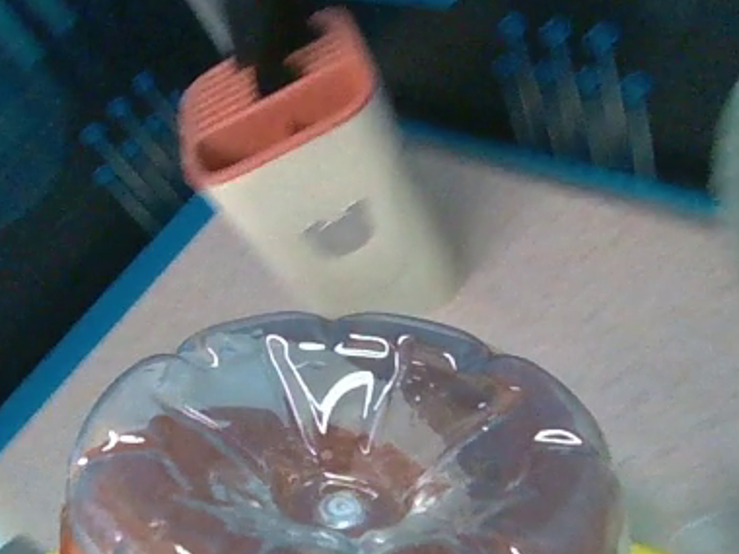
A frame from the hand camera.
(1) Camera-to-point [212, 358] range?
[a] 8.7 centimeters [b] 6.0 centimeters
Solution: [a] 8.7 centimeters
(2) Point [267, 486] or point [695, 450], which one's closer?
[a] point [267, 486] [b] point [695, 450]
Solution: [a] point [267, 486]
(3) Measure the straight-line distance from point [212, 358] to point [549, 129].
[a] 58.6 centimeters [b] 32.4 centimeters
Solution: [a] 58.6 centimeters
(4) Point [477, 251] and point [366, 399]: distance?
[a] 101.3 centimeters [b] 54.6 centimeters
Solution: [b] 54.6 centimeters
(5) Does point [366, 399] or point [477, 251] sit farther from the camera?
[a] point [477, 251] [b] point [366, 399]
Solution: [a] point [477, 251]
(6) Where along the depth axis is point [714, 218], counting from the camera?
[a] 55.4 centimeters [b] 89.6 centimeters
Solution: [a] 55.4 centimeters
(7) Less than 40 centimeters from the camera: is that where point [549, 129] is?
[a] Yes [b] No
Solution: [b] No
